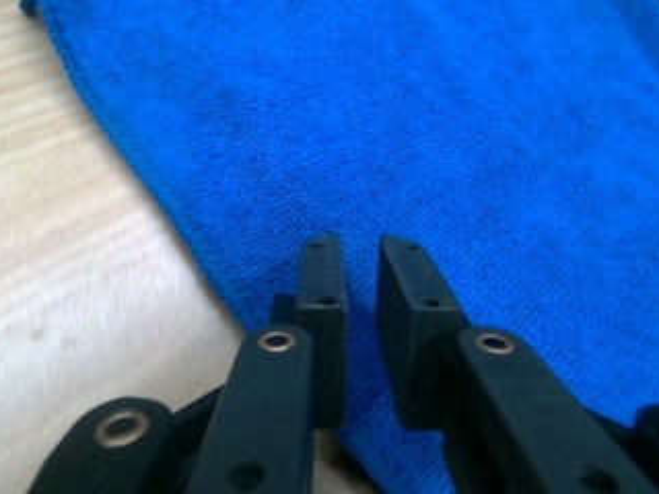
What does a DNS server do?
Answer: Translates domain names into IP addresses
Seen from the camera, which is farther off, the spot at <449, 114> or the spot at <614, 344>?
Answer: the spot at <449, 114>
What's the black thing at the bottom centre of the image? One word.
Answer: Gripper
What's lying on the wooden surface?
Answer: A blue cloth is lying on the wooden surface.
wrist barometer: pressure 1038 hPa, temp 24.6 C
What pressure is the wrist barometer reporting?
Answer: The wrist barometer is reporting 1038 hPa.
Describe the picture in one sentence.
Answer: A black two-finger gripper is held over a blue textured cloth spread on a pale wooden surface.
